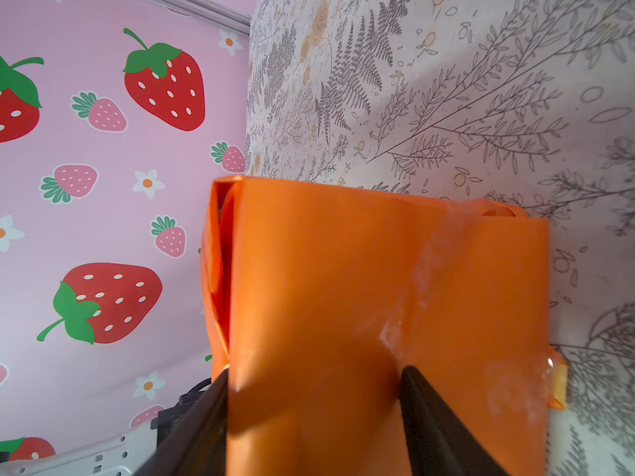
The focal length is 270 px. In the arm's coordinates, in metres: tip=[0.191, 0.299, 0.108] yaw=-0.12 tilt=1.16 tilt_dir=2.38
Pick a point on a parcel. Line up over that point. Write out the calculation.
Parcel: pixel (335, 268)
Going straight down, the gripper lands at: (488, 347)
Error right in the picture ≈ 0.018 m (measured in the arm's xy plane; from this camera angle, the point appears left of the landing spot)
Error up in the picture ≈ 0.038 m
Picture right, in the arm's axes = (cos(yaw), sin(yaw)) = (cos(-0.12), sin(-0.12)) = (0.993, -0.120)
Picture up, in the arm's axes = (-sin(yaw), cos(yaw)) = (0.120, 0.993)
Move = error right × picture right + error up × picture up = 0.018 × (0.993, -0.120) + 0.038 × (0.120, 0.993) = (0.022, 0.036) m
New position = tip + move = (0.191, 0.299) + (0.022, 0.036) = (0.213, 0.335) m
Length of the move = √(0.022² + 0.036²) = 0.042 m
Lined up before the move (within 0.02 m)? 0.042 ≥ 0.02, so no
